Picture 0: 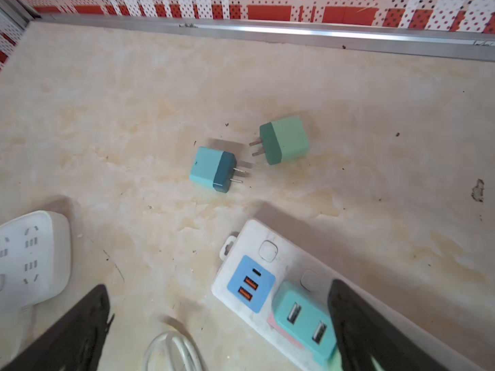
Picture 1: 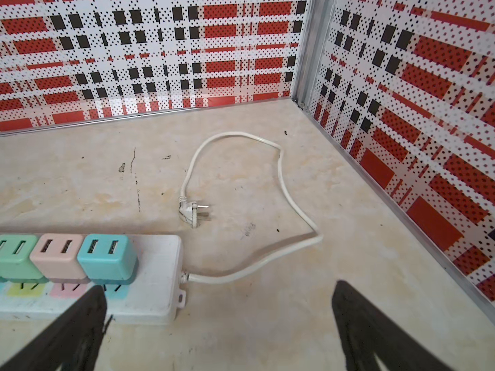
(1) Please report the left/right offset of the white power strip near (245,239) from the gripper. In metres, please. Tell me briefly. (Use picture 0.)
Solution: About 0.030 meters right.
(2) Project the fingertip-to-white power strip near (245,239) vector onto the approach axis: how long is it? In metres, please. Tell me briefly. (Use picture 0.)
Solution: Around 0.107 meters forward.
